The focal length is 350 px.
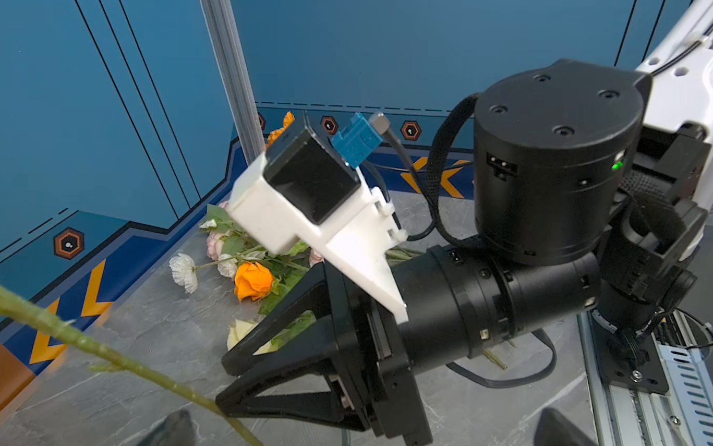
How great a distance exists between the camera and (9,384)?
0.500 metres

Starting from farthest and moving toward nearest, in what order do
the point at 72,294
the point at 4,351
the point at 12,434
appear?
the point at 72,294 → the point at 4,351 → the point at 12,434

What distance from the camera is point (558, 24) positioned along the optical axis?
58.4 cm

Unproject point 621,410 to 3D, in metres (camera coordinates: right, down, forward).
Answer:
(0.310, 0.204, 0.398)

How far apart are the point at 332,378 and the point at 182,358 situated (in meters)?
0.422

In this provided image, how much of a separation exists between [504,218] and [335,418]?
0.128 meters

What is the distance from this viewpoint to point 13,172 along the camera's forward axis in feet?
1.571

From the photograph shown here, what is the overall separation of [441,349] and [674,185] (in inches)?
6.50

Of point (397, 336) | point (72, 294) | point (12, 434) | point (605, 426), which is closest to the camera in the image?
point (397, 336)

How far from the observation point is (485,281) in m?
0.175

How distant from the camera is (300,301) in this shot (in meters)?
0.197

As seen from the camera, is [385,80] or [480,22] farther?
[385,80]

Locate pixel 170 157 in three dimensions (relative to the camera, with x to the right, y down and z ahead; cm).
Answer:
(-37.0, -12.1, 71.4)

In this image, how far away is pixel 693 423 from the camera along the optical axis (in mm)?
380

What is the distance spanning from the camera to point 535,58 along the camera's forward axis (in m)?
0.621

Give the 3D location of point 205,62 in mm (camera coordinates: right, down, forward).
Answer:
(-323, -321, 768)

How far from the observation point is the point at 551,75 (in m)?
0.153

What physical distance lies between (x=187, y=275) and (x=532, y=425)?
0.510m

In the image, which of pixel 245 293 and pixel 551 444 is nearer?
pixel 551 444

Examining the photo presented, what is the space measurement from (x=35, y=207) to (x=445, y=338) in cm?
60.3

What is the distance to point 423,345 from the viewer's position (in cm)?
17.3

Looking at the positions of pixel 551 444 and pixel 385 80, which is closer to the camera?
pixel 551 444

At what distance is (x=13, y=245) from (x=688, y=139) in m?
0.718
